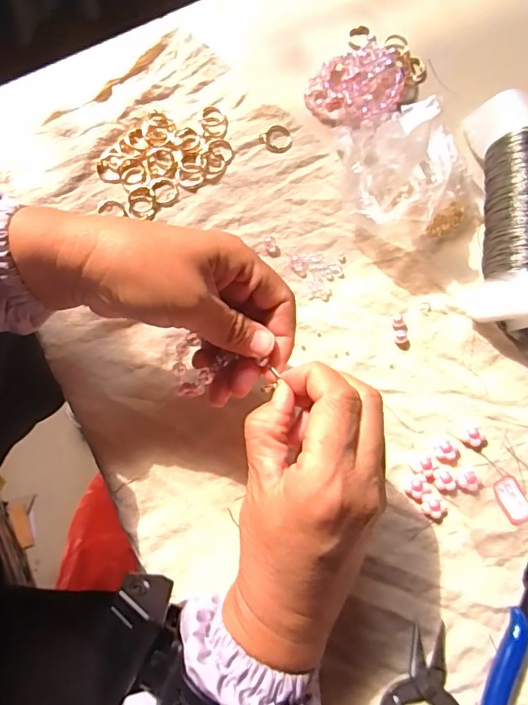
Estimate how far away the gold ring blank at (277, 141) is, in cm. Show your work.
Endpoints: (259, 139), (292, 139)
Physical span ≈ 2.7 cm
Span in the image = 292 − 259 = 33 px
Focal length ≈ 480 px
Depth = focal length × physical span ÷ span in the image = 480 × 2.7 ÷ 33 = 39.3 cm
